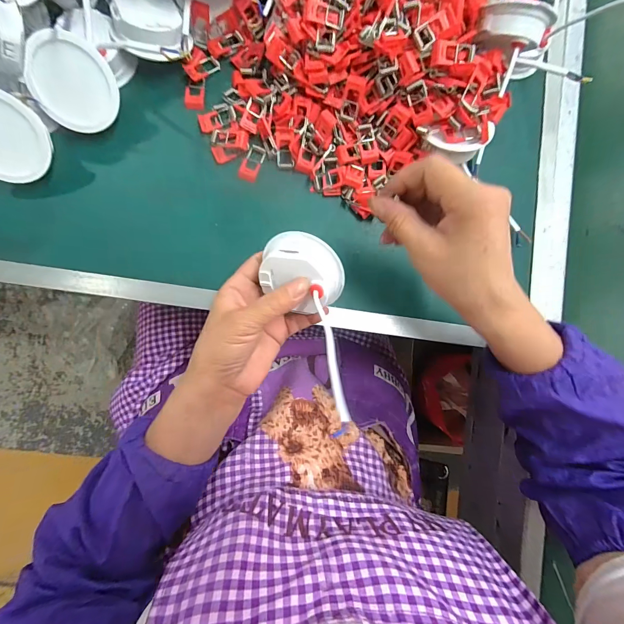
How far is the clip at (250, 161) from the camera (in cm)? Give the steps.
Edges: (259, 146), (244, 180)
Real size ≈ 3.8 cm
Size in pixels = sqrt((259 - 244)^2 + (180 - 146)^2) = 37 px
Focal length ≈ 310 px
Distance from the camera = focal length * real size / size in pixels = 310 * 3.8 / 37 = 31.8 cm
